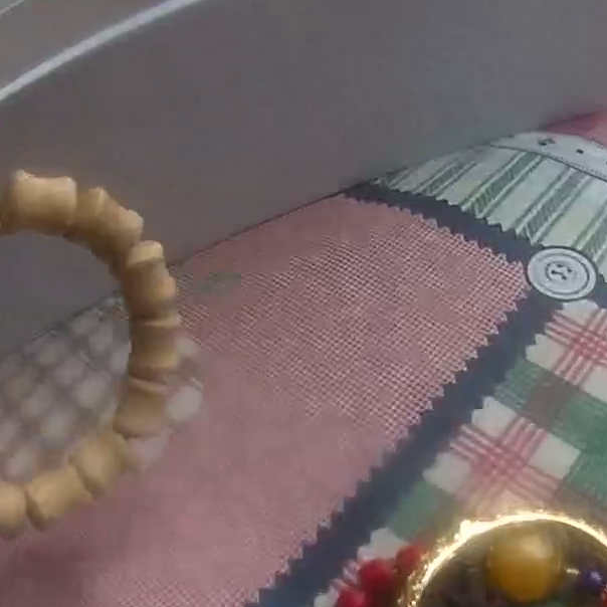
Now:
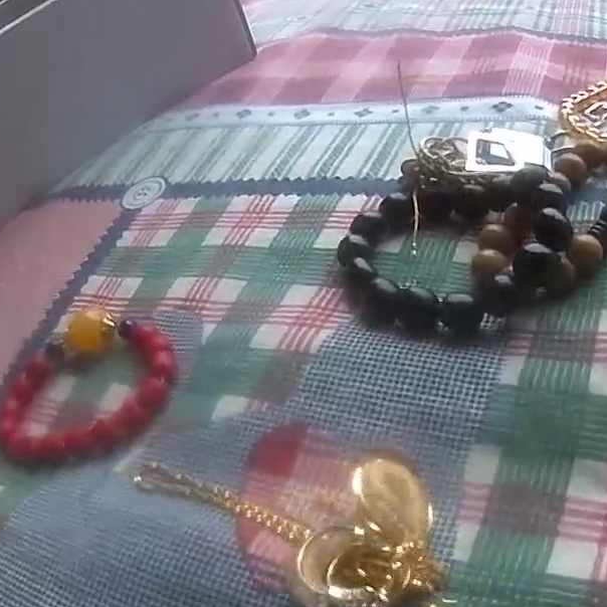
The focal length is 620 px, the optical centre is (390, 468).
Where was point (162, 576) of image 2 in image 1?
out of view
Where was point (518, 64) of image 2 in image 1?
out of view
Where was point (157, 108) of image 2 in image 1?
[552, 119]
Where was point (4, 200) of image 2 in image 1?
[323, 173]
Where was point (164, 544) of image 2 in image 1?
out of view
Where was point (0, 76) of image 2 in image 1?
[372, 3]
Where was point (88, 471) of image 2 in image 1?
out of view
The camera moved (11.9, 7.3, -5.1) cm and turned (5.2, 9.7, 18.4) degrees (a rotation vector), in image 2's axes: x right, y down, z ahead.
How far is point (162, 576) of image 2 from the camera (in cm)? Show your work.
In image 1: out of view, so can't triangulate
Estimated depth ≈ 14.6 cm
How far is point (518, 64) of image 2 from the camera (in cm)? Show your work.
In image 1: out of view, so can't triangulate
Estimated depth ≈ 25.2 cm
